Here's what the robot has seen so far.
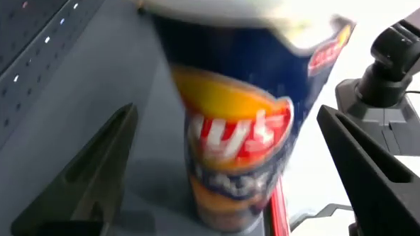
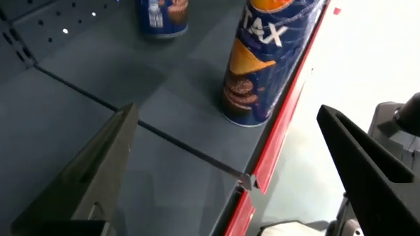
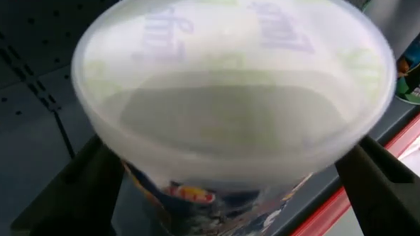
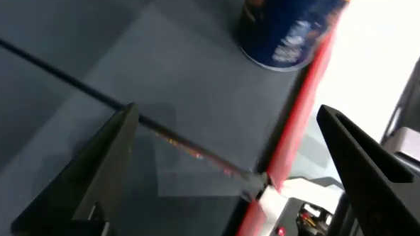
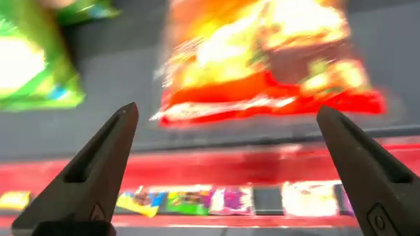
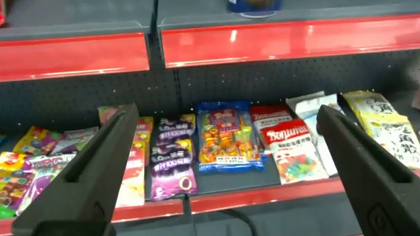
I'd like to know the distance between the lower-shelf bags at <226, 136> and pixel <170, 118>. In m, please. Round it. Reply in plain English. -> distance from the lower-shelf bags at <226, 136> to pixel <170, 118> is roughly 0.19 metres
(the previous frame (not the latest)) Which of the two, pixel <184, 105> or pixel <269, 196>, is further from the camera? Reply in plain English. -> Of pixel <184, 105> and pixel <269, 196>, the camera is farther from pixel <269, 196>.
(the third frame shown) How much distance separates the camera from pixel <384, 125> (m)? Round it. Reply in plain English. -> Pixel <384, 125> sits 0.29 metres from the camera.
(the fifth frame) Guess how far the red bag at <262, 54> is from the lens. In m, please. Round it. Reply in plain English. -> From the lens, the red bag at <262, 54> is about 0.16 metres away.
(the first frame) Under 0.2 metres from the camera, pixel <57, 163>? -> No
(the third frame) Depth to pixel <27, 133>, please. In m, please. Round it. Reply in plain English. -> The scene depth at pixel <27, 133> is 0.29 metres.
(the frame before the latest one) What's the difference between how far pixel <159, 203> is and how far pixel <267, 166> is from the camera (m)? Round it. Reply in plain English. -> The extra depth of pixel <159, 203> over pixel <267, 166> is 0.40 metres.
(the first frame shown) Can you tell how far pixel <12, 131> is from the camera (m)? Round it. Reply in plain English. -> The scene depth at pixel <12, 131> is 0.27 metres.
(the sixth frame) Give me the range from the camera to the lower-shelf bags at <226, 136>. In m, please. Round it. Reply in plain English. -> From the lens, the lower-shelf bags at <226, 136> are about 0.62 metres away.
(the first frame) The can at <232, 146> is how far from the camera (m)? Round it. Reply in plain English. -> The can at <232, 146> has a depth from the camera of 0.11 metres.
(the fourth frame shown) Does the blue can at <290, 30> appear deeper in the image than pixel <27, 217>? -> Yes
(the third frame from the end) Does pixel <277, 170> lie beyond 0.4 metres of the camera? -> No
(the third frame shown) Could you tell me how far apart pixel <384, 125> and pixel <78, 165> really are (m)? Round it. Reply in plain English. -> The actual distance between pixel <384, 125> and pixel <78, 165> is close to 0.34 metres.
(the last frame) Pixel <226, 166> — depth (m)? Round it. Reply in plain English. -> Pixel <226, 166> lies at roughly 0.56 metres from the camera.
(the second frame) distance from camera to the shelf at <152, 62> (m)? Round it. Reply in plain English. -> As far as I can tell, the shelf at <152, 62> is 0.31 metres from the camera.
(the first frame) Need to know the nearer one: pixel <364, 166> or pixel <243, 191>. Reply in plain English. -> Checking pixel <364, 166> against pixel <243, 191>, the one with less depth is pixel <364, 166>.
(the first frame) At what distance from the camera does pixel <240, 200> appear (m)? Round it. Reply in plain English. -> The estimated depth of pixel <240, 200> from the camera is 0.14 metres.
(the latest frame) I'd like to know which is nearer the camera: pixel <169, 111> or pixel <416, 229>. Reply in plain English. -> Between pixel <169, 111> and pixel <416, 229>, the one closer to the camera is pixel <416, 229>.
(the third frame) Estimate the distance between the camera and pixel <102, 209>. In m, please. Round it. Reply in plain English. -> The distance from the camera to pixel <102, 209> is 0.08 metres.
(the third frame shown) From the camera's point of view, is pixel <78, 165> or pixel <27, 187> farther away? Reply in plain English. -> Measured from the camera, the farther of pixel <27, 187> and pixel <78, 165> is pixel <27, 187>.
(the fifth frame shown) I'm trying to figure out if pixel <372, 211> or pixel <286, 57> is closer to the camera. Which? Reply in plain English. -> Of pixel <372, 211> and pixel <286, 57>, the one in front from the camera's view is pixel <372, 211>.
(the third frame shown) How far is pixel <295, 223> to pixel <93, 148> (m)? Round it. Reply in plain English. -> Pixel <295, 223> and pixel <93, 148> are 0.20 metres apart.
